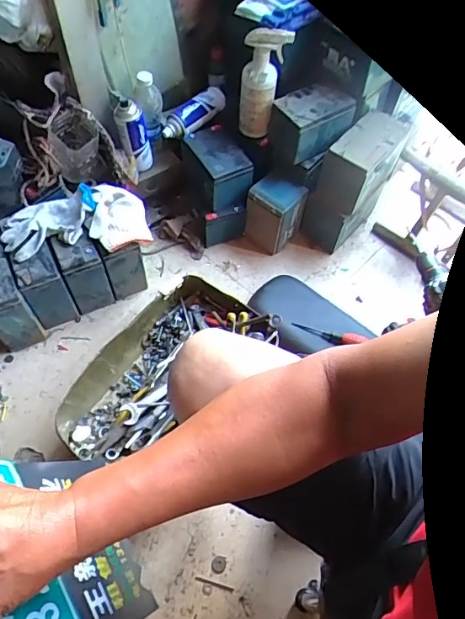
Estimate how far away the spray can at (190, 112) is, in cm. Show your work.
Opposite edges: (162, 134), (224, 95)
True span ≈ 16.5 cm
Span in the image = √((224 − 162)² + (134 − 95)²) = 73 px
Focal length ≈ 480 px
Distance = focal length × true span ÷ span in the image = 480 × 16.5 ÷ 73 = 108.5 cm
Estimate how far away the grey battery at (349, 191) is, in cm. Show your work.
Opposite edges: (385, 113), (318, 247)
True span ≈ 31.9 cm
Span in the image = √((385 − 318)² + (247 − 113)²) = 150 px
Distance = focal length × true span ÷ span in the image = 480 × 31.9 ÷ 150 = 102.1 cm
